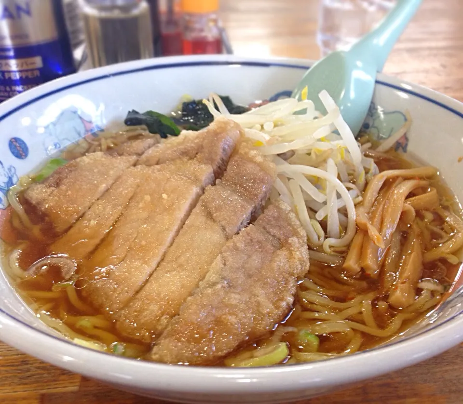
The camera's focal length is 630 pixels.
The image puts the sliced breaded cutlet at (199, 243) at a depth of 11 inches.
